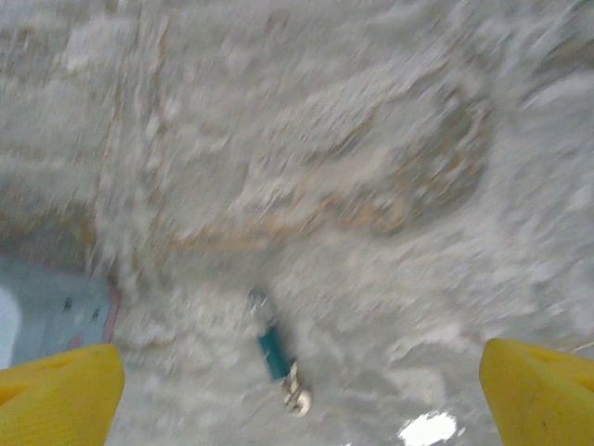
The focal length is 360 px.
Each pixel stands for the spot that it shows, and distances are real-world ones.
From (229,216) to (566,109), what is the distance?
0.210m

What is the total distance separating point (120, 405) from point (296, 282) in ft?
0.418

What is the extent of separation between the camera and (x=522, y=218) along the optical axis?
208 millimetres

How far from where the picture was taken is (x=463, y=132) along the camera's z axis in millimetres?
215

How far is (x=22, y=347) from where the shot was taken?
0.147 metres

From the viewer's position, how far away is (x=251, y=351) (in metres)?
0.210

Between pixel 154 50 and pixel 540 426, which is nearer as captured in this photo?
pixel 540 426

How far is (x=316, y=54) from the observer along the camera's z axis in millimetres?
226

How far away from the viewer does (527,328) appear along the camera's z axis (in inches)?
7.95

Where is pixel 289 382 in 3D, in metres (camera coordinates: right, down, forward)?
(-0.005, 0.091, 0.207)

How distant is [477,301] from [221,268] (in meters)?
0.149

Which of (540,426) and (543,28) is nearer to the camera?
(540,426)

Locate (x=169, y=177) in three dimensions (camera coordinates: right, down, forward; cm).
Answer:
(-8.0, -2.9, 22.4)

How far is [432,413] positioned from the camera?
0.201 m

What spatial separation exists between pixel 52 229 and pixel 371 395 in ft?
0.716

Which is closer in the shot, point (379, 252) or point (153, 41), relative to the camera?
point (379, 252)

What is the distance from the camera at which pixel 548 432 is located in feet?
0.234

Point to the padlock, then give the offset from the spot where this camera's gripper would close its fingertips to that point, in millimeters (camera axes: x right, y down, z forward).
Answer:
[273, 355], offset (-15, 39, 110)
